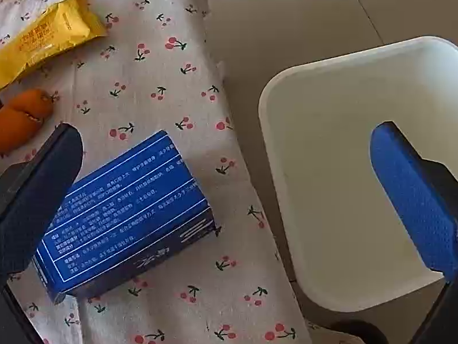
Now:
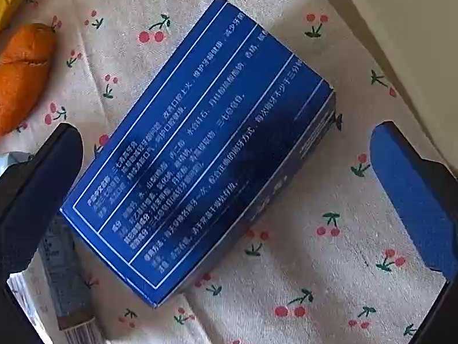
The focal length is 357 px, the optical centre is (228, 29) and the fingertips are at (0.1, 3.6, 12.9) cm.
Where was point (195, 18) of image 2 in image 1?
[148, 135]
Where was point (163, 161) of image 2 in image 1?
[97, 210]
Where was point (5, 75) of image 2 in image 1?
[7, 115]
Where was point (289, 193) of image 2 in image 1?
[170, 262]
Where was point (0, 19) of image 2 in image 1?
[17, 75]
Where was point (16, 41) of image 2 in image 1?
[24, 97]
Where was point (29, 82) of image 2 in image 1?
[24, 127]
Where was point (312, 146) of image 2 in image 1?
[191, 238]
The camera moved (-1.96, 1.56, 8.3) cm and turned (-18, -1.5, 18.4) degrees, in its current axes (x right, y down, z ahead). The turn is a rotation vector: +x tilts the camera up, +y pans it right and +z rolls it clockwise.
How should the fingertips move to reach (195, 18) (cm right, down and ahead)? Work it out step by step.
In image 1: (148, 135)
Lens distortion: too large to triangulate
Depth ≈ 17.8 cm
Right of the camera = (x - centre x) * depth / focal length = (195 - 228) * 17.8 / 357 = -1.6 cm
Down from the camera = (y - centre y) * depth / focal length = (18 - 29) * 17.8 / 357 = -0.5 cm
From the fingertips = (right, down, depth) - fingertips = (-1.6, -0.5, 17.8) - (0.1, 3.6, 12.9) = (-1.7, -4.1, 4.9) cm
Between the fingers? no
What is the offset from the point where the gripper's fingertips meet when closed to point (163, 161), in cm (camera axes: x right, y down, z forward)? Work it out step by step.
In image 1: (97, 210)
Lens distortion: too large to triangulate
Depth ≈ 11.7 cm
Right of the camera ≈ -2.3 cm
Down from the camera ≈ 4.6 cm
From the fingertips = (right, down, depth) - fingertips = (-2.3, 4.6, 11.7) - (0.1, 3.6, 12.9) = (-2.4, 1.0, -1.2) cm
Between the fingers? maybe
